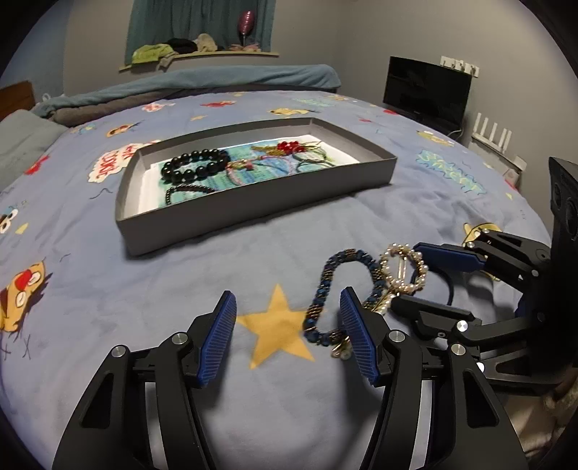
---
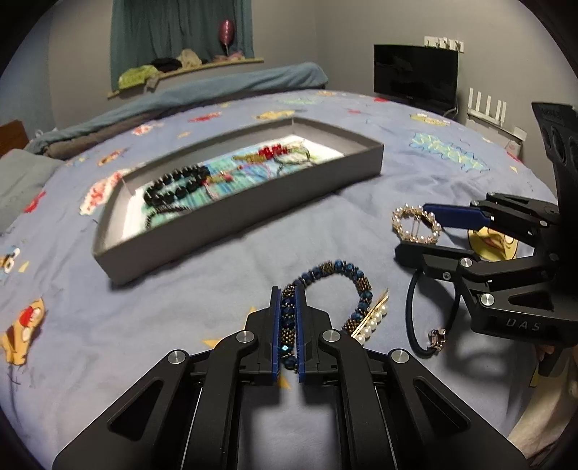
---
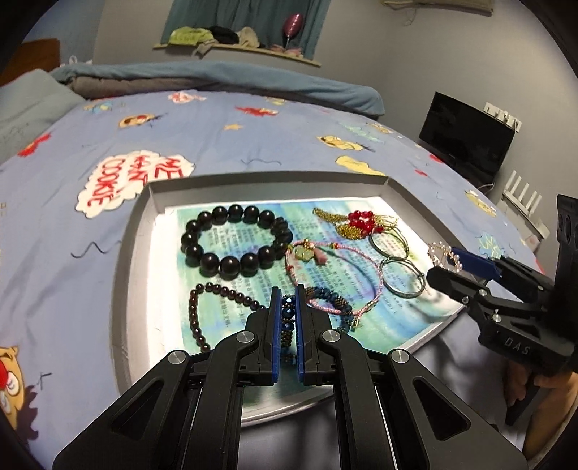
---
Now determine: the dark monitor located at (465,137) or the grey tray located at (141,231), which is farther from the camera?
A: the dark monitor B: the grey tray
A

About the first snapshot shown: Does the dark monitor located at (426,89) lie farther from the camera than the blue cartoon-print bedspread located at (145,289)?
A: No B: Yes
B

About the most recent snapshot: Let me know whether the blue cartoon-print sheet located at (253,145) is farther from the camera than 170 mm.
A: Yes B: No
A

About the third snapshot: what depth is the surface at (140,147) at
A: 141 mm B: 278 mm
B

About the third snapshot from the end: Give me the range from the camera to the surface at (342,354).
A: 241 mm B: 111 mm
B

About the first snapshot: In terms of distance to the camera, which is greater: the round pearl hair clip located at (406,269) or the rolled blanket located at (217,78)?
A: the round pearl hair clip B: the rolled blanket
B

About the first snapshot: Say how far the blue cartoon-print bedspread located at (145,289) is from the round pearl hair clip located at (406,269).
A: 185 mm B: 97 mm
A

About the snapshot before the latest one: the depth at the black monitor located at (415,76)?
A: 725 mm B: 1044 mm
B

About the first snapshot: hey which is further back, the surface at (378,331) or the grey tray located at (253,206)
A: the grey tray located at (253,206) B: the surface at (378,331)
A

